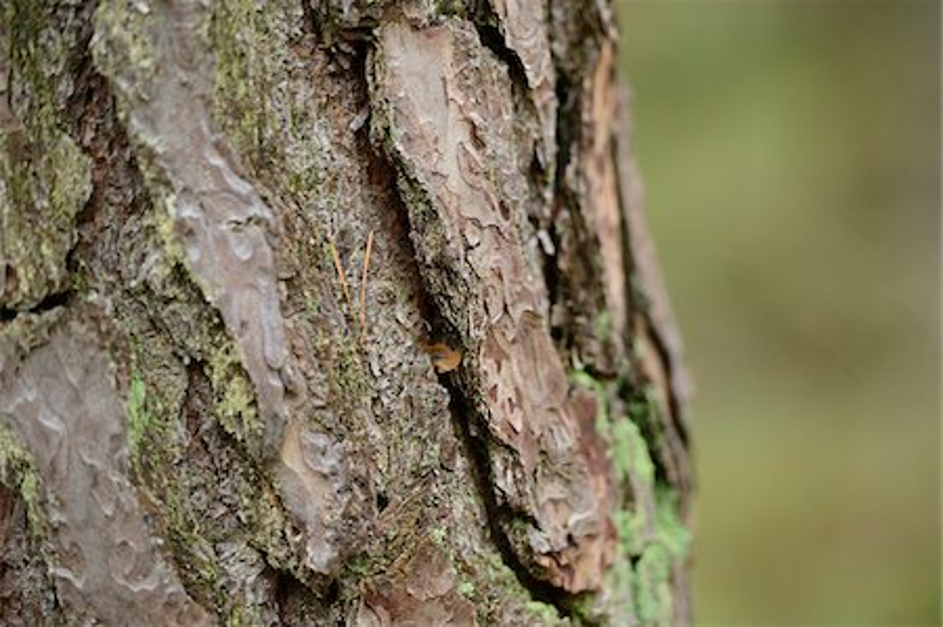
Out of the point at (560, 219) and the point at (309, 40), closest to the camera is the point at (309, 40).
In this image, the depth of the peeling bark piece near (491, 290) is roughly 80.5 centimetres.
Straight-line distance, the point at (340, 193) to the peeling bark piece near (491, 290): 8.0 centimetres.
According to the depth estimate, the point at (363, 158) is 77.6 centimetres from the camera.
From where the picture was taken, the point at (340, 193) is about 77.2 centimetres away.
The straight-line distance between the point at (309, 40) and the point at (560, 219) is 17.6 centimetres.
